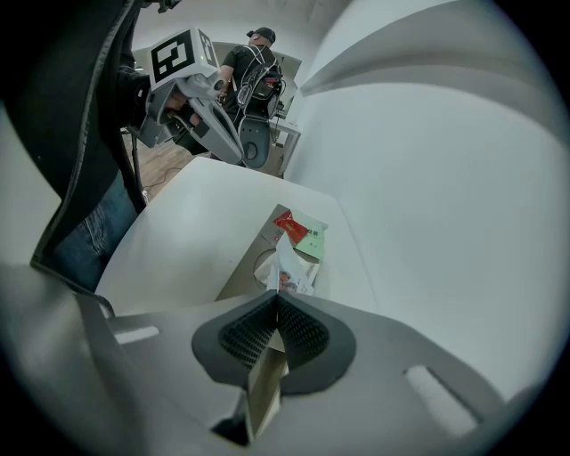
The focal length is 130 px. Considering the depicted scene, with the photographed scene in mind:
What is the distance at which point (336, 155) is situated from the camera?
66.4 cm

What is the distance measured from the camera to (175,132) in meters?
0.146

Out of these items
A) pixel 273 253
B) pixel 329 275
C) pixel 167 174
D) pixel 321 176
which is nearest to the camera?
pixel 273 253

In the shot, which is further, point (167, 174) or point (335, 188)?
point (167, 174)

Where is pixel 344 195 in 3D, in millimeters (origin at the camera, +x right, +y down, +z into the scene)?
(262, -131, 539)

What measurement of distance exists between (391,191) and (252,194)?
40.8 centimetres

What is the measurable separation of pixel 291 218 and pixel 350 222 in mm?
326

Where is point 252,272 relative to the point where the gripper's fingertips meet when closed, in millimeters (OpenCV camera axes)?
(-35, 11, 71)

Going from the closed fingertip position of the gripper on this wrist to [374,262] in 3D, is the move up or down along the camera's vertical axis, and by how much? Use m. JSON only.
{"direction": "down", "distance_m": 0.049}

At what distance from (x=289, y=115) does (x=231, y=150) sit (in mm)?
3436

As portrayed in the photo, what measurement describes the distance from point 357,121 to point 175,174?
2158 millimetres

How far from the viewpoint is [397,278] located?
25.2 centimetres

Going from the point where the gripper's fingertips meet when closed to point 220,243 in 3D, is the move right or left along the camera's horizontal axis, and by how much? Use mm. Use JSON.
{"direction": "left", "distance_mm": 121}

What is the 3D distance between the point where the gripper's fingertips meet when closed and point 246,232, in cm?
20.8

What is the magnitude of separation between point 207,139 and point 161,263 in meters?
0.222

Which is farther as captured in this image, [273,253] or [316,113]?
[316,113]

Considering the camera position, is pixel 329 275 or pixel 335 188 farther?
pixel 335 188

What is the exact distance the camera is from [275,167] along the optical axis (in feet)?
7.548

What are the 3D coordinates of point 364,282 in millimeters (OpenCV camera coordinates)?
(220, 153, 315)

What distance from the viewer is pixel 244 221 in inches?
12.43

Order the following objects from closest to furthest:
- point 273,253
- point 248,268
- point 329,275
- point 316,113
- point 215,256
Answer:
point 248,268
point 273,253
point 215,256
point 329,275
point 316,113

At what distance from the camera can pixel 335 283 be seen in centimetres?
28.7

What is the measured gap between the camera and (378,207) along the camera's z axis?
1.179 ft

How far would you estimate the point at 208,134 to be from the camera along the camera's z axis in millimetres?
133

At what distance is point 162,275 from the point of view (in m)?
0.178

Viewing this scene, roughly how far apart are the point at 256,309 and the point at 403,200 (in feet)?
1.331

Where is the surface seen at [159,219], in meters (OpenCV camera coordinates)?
(-0.273, -0.014, 0.236)
